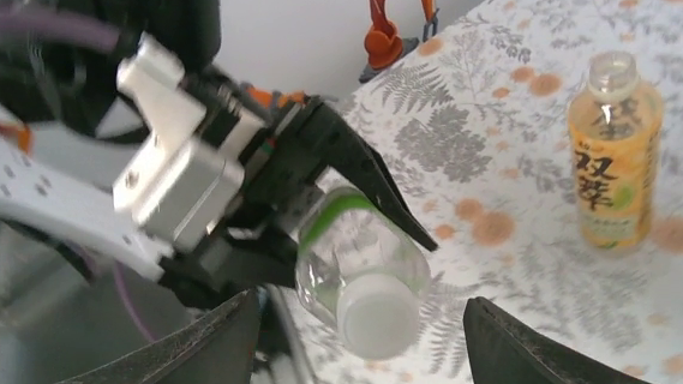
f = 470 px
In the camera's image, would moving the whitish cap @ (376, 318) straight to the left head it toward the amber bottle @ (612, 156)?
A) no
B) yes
A
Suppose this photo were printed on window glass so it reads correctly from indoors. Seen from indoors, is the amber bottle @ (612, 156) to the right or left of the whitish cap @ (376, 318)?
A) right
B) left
A
